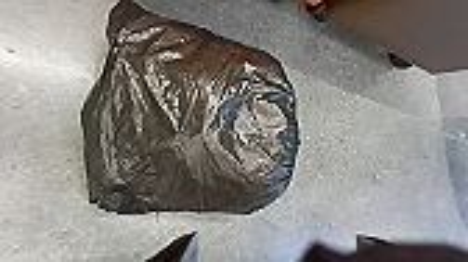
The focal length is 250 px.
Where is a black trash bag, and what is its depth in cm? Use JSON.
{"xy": [188, 121], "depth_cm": 32.8}
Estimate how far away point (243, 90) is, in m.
0.338
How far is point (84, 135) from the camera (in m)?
0.343
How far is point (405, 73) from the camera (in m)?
1.051
